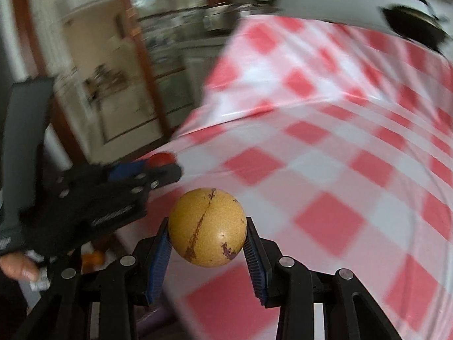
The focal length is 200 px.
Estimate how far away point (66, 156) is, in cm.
121.8
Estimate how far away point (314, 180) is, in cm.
19.6
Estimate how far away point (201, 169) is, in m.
0.246
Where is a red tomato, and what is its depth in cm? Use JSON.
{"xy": [163, 158], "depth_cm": 19.5}
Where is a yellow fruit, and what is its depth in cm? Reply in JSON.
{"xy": [206, 228], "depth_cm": 9.0}
